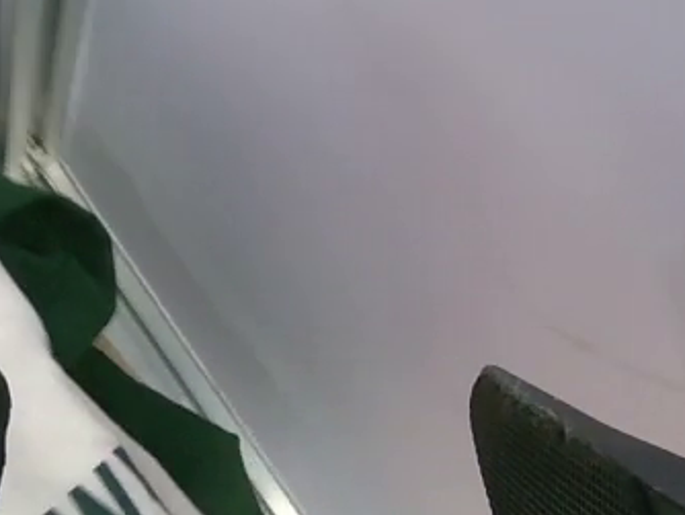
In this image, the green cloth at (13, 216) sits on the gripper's left.
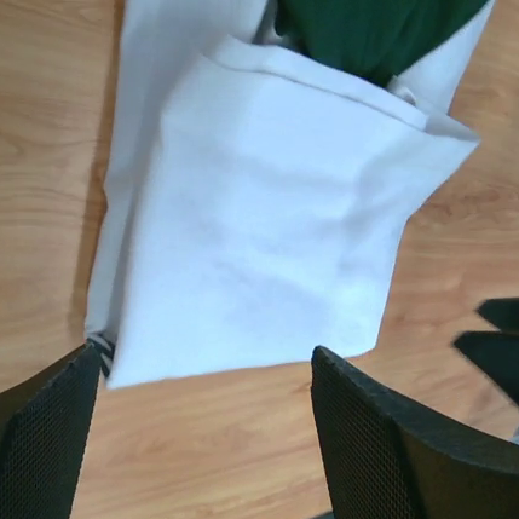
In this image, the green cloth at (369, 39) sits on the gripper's right.
